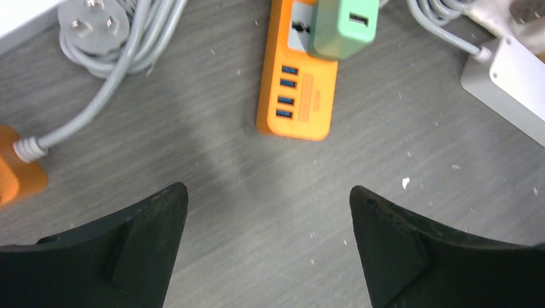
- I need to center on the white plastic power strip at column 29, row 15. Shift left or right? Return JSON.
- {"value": "left"}
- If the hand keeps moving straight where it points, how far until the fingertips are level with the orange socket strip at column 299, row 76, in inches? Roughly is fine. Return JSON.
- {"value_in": 3}
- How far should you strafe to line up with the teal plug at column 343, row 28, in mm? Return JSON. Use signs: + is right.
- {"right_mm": 43}
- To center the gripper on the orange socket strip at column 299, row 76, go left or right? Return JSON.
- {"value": "right"}
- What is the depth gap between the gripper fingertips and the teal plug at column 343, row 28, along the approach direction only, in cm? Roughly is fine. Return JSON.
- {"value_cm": 7}
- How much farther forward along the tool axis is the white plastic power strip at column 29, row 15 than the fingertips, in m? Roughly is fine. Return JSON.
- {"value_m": 0.08}
